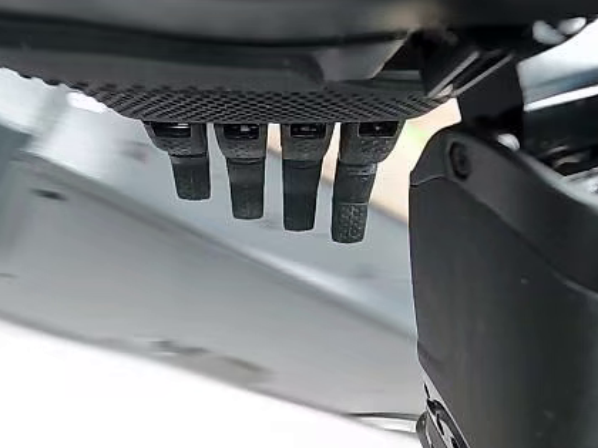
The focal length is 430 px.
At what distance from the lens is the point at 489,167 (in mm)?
72

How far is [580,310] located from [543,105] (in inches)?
1.19

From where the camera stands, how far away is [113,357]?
0.576 metres

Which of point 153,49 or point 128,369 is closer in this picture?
point 153,49

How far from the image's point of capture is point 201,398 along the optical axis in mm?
641

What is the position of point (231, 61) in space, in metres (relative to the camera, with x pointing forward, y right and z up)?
(0.062, -0.010, 0.023)

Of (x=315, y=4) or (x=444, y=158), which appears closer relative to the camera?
(x=315, y=4)

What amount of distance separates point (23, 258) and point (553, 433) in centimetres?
38.9

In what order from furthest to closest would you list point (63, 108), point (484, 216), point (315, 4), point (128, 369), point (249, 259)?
point (128, 369) → point (249, 259) → point (63, 108) → point (484, 216) → point (315, 4)

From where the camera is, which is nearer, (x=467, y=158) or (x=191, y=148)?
(x=467, y=158)

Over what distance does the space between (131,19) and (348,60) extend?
2.9 centimetres

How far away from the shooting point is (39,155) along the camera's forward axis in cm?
23.1

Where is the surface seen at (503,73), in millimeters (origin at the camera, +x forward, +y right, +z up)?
(67, 30, 22)

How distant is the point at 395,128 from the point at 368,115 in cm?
2.0

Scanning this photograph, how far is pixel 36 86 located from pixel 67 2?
174mm

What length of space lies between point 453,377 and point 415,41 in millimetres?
70

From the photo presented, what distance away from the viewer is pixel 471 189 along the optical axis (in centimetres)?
7.6

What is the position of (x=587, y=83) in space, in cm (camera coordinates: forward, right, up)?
(6.6, 4.1, 2.0)

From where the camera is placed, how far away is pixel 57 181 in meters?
0.248

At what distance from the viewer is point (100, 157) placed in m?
0.228

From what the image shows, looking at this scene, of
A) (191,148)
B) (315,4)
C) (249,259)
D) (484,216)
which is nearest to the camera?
(315,4)

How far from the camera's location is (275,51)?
6.1cm

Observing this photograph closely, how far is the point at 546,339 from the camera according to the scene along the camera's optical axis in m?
0.071
